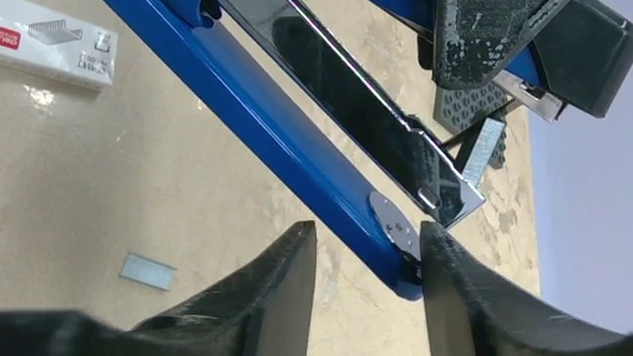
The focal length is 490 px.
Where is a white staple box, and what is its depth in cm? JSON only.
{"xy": [46, 41], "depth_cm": 22.9}
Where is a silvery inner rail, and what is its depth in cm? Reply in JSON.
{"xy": [337, 92], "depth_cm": 12.5}
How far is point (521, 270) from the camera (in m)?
0.578
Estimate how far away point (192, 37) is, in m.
0.114
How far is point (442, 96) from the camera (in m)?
0.496
